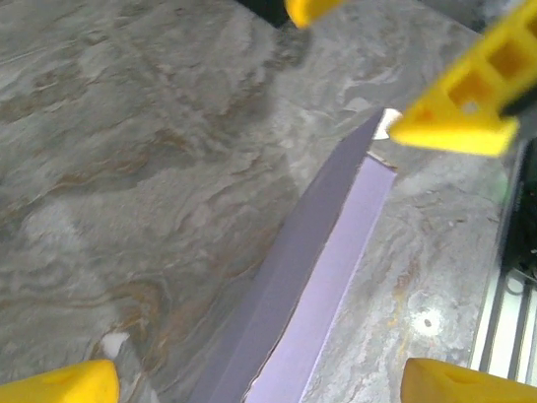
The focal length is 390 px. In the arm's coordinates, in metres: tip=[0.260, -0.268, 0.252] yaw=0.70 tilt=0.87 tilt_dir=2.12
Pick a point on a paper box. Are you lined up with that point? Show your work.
Paper box: pixel (244, 399)
Going straight down, the gripper lands at: (227, 391)
Error right in the image ≈ 0.005 m
Error up in the image ≈ -0.003 m
Image right, in the arm's axes = (cos(yaw), sin(yaw)) = (cos(0.70), sin(0.70)) = (0.765, 0.644)
Image up, in the arm's axes = (-sin(yaw), cos(yaw)) = (-0.644, 0.765)
Move = error right × image right + error up × image up = 0.005 × (0.765, 0.644) + (-0.003) × (-0.644, 0.765) = (0.006, 0.001) m
New position = tip + move = (0.260, -0.268) + (0.006, 0.001) = (0.266, -0.267) m
Distance to move = √(0.006² + 0.001²) = 0.006 m
Lined up (within 0.02 m)? 0.006 < 0.02, so yes
